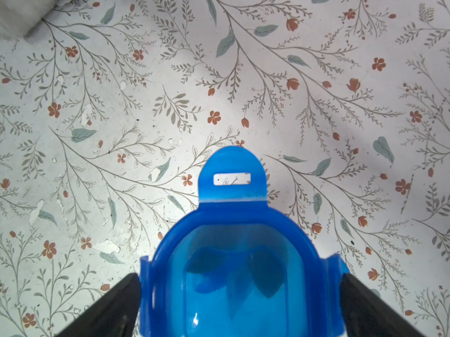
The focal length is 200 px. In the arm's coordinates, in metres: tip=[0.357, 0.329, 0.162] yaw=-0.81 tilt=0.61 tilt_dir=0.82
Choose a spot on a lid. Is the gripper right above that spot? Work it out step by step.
Lid: pixel (241, 287)
Going straight down, the gripper lands at: (241, 283)
Offset right in the picture ≈ 0.000 m
Offset up in the picture ≈ -0.001 m
Picture right, in the arm's axes = (cos(yaw), sin(yaw)) = (cos(-0.81), sin(-0.81)) = (0.689, -0.724)
Picture up, in the arm's axes = (-sin(yaw), cos(yaw)) = (0.724, 0.689)
Move = offset right × picture right + offset up × picture up = 0.000 × (0.689, -0.724) + (-0.001) × (0.724, 0.689) = (-0.001, -0.001) m
Target = tip + move = (0.357, 0.329) + (-0.001, -0.001) = (0.356, 0.328) m
Distance to move = √((-0.001)² + (-0.001)²) = 0.001 m
Lined up (within 0.02 m)? 0.001 < 0.02, so yes
